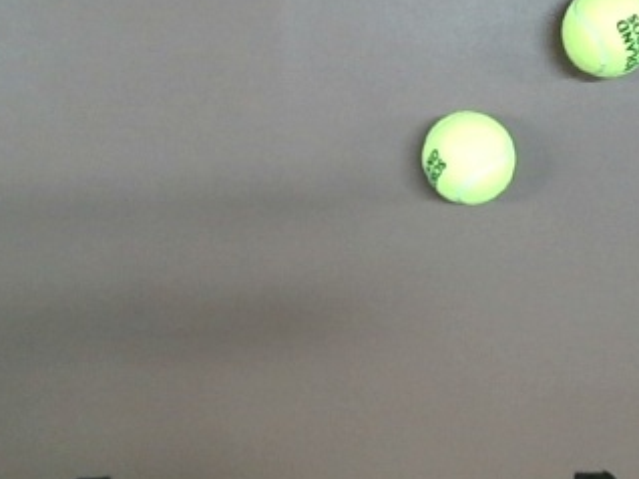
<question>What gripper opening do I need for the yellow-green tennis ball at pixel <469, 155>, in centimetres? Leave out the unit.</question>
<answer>6.7</answer>
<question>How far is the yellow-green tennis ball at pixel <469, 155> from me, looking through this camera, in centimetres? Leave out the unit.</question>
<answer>55.4</answer>
